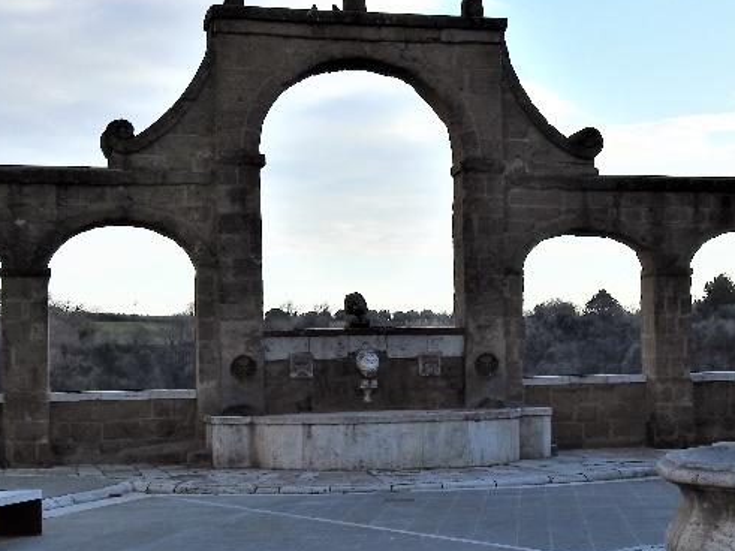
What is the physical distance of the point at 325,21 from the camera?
16.7m

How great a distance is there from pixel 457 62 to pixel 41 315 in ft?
21.1

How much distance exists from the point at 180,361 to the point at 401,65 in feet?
64.9

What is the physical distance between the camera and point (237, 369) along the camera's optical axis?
16.1 metres

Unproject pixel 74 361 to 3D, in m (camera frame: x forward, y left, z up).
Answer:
(34.64, 8.06, -2.37)

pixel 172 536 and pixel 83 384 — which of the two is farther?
pixel 83 384

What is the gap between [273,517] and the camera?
38.2 ft

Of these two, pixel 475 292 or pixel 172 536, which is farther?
pixel 475 292

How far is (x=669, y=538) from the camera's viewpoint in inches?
272

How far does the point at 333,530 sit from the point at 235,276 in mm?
6229

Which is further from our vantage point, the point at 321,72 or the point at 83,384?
the point at 83,384

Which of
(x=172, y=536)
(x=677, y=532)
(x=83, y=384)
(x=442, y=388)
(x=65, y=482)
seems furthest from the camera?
(x=83, y=384)

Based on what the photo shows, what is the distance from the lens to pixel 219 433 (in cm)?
1556

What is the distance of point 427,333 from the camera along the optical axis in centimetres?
1666

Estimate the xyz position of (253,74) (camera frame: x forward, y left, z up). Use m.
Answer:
(16.57, 1.49, 2.66)

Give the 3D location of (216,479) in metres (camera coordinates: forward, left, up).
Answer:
(14.38, 1.74, -2.35)

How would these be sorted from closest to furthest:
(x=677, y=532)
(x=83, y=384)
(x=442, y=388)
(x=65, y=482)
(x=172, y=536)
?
(x=677, y=532)
(x=172, y=536)
(x=65, y=482)
(x=442, y=388)
(x=83, y=384)

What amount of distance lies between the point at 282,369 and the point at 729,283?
2574cm

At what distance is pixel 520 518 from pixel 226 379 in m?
6.14

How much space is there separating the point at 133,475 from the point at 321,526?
178 inches

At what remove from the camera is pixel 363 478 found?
14.3 meters

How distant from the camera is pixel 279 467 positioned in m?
15.2

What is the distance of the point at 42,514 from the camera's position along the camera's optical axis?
1200cm
